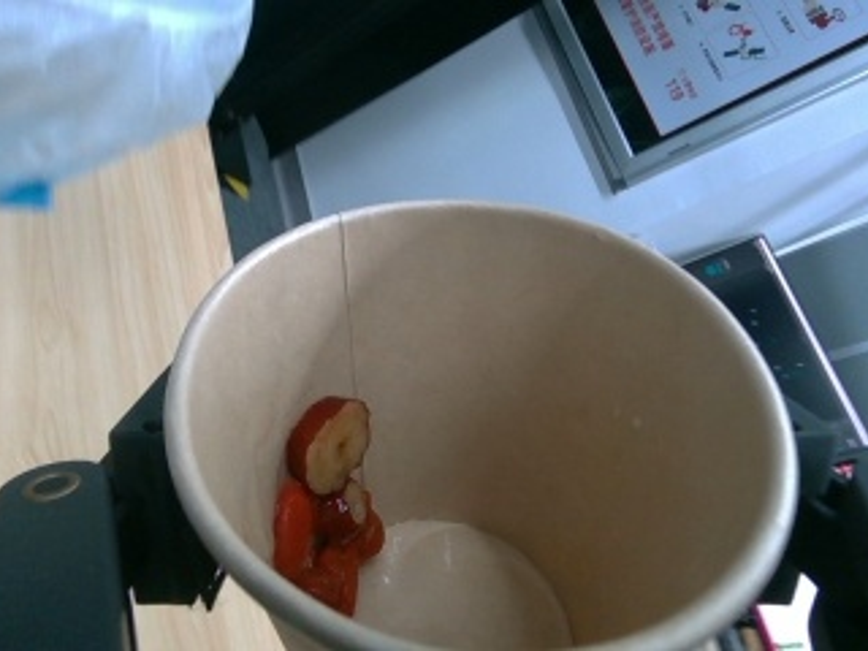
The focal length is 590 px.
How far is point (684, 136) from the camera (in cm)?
130.9
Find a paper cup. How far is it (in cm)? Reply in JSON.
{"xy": [484, 419], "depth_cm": 12.9}
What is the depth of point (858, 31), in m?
1.18
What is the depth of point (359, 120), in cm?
177.1
